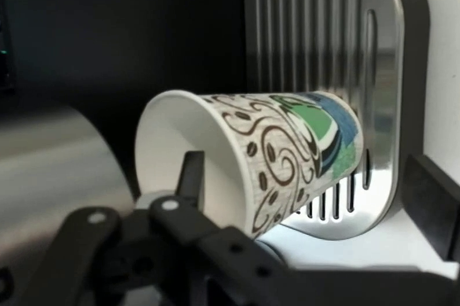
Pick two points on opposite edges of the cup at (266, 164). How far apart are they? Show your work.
Actual size ≈ 12.8 cm
Opposite edges: (135, 163), (355, 165)
Apparent size = √((355 − 135)² + (165 − 163)²) = 220 px
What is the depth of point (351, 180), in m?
0.268
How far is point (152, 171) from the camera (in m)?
0.233
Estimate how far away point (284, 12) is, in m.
0.283
